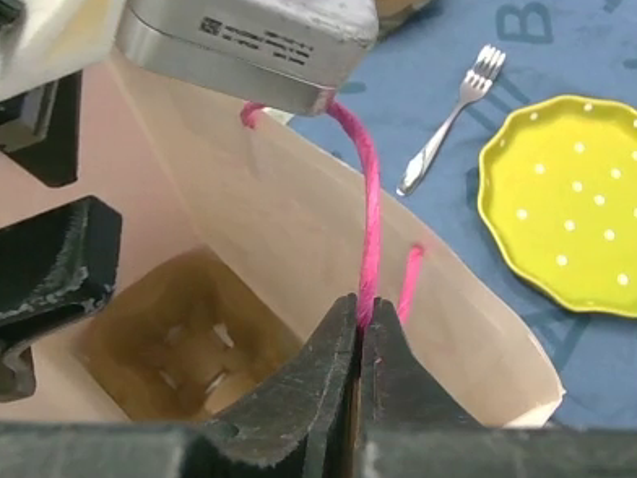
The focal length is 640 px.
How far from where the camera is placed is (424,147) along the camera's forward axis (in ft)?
1.718

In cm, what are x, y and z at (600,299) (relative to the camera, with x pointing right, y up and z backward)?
(21.1, -4.6, -45.9)

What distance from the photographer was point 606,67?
560 mm

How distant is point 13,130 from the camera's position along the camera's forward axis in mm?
128

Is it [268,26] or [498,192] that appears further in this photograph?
[498,192]

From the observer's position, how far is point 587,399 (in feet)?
1.432

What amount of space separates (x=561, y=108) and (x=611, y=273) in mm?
151

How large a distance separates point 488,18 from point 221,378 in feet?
1.315

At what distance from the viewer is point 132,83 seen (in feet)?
0.910

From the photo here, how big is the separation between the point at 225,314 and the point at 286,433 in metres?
0.376

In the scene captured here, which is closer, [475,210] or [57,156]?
[57,156]

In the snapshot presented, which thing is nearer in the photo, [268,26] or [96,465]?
[96,465]

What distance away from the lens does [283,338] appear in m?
0.426

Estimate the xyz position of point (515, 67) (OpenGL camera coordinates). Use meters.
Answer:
(0.178, 0.155, -0.561)

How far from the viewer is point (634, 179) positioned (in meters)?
0.505

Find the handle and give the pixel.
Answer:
(368,199)

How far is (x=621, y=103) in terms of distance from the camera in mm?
543

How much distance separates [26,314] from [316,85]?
0.222 feet
